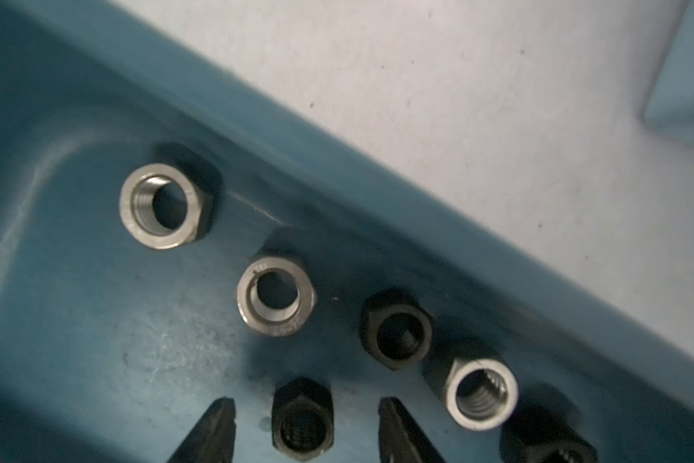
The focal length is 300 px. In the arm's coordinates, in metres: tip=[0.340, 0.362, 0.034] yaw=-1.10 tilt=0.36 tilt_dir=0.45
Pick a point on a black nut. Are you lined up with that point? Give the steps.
Black nut: at (301, 415)
Where the gripper would land: (308, 411)
Error right in the image ~ -0.002 m
Error up in the image ~ -0.006 m
Image right, in the arm's axes = (cos(yaw), sin(yaw)) = (cos(-1.10), sin(-1.10)) = (0.454, -0.891)
Image up, in the arm's axes = (-sin(yaw), cos(yaw)) = (0.891, 0.454)
Move = error right * image right + error up * image up = -0.002 * (0.454, -0.891) + (-0.006) * (0.891, 0.454) = (-0.006, -0.001) m
New position = tip + move = (0.340, 0.362) + (-0.006, -0.001) = (0.334, 0.361) m
Distance to move = sqrt((-0.006)**2 + (-0.001)**2) = 0.006 m
Lined up (within 0.02 m)? 0.006 < 0.02, so yes
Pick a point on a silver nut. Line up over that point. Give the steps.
Silver nut: at (472, 382)
Where the gripper would land: (308, 411)
Error right in the image ~ 0.056 m
Error up in the image ~ 0.007 m
Image right, in the arm's axes = (cos(yaw), sin(yaw)) = (cos(-1.10), sin(-1.10)) = (0.454, -0.891)
Image up, in the arm's axes = (-sin(yaw), cos(yaw)) = (0.891, 0.454)
Move = error right * image right + error up * image up = 0.056 * (0.454, -0.891) + 0.007 * (0.891, 0.454) = (0.032, -0.047) m
New position = tip + move = (0.340, 0.362) + (0.032, -0.047) = (0.372, 0.315) m
Distance to move = sqrt(0.032**2 + (-0.047)**2) = 0.057 m
Lined up to begin with (within 0.02 m)? 0.057 >= 0.02, so no
